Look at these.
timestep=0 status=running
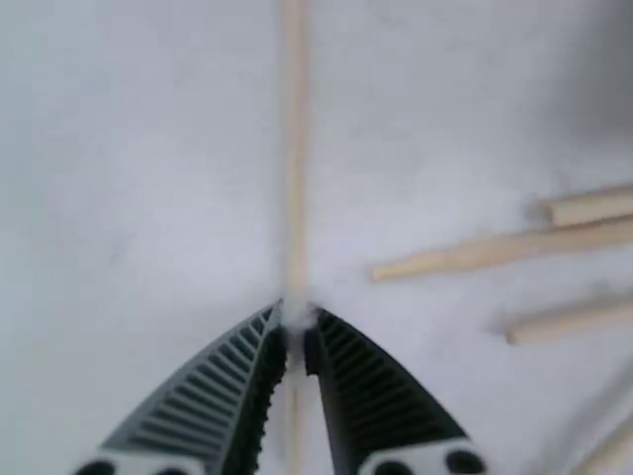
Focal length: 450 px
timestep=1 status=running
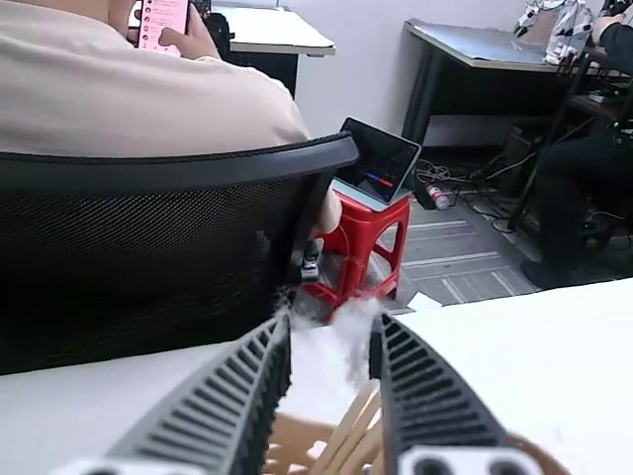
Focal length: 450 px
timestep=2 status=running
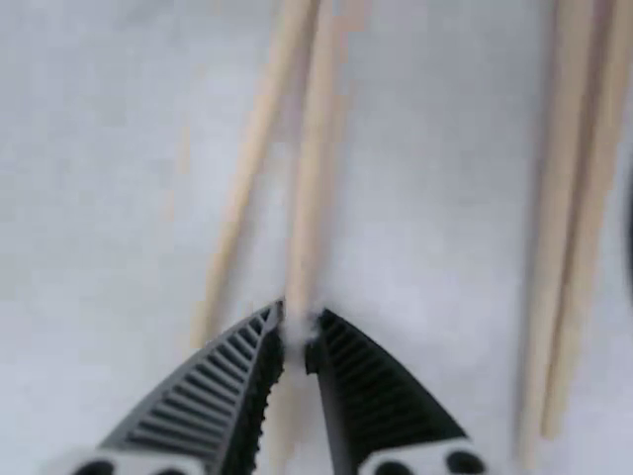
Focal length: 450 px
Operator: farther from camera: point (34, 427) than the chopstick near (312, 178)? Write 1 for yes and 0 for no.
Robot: 1
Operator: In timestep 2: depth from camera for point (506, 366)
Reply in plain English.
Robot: It's about 0.149 meters away.
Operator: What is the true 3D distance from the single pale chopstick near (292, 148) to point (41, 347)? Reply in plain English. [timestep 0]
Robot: It comes to 0.108 meters.
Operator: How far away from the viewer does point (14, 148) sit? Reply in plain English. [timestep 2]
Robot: Approximately 0.125 meters.
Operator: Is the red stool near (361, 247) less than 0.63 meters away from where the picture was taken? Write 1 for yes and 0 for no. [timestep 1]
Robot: 0
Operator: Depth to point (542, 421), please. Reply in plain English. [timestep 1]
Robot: About 0.426 meters from the camera.
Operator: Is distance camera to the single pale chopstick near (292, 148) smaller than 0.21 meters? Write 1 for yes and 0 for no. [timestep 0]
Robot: 1
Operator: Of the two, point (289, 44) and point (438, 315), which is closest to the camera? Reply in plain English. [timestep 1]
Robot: Going with point (438, 315).
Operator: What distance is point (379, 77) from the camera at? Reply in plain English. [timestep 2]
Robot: Looks like 0.119 meters.
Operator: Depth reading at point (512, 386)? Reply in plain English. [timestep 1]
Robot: 0.455 meters.
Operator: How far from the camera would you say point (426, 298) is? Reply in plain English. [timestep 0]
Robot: About 0.127 meters.
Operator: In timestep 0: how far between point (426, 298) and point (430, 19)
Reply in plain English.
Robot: roughly 0.072 meters
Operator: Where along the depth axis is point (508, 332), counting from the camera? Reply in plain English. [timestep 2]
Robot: 0.144 meters.
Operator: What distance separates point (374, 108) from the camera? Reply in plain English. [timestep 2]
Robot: The camera is 0.122 meters from point (374, 108).
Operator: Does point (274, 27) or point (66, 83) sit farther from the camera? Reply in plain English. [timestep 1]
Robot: I think point (274, 27).
